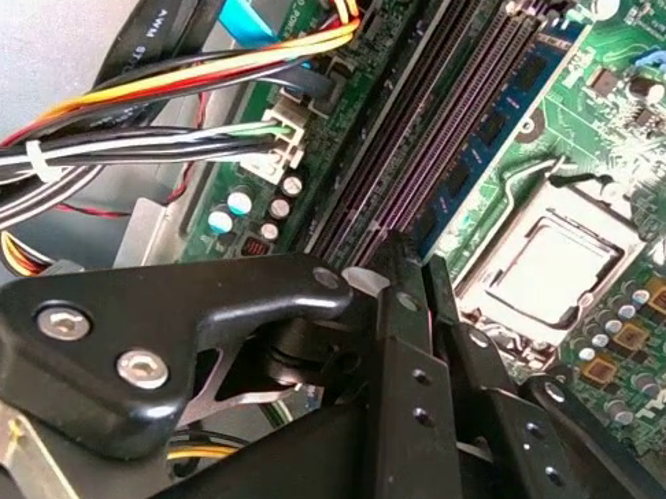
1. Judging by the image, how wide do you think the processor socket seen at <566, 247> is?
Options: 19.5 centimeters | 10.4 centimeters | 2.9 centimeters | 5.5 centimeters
5.5 centimeters
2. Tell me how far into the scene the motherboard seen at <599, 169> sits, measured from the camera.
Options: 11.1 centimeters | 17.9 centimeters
17.9 centimeters
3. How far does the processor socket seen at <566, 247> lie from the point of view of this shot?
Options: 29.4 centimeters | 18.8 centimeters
18.8 centimeters
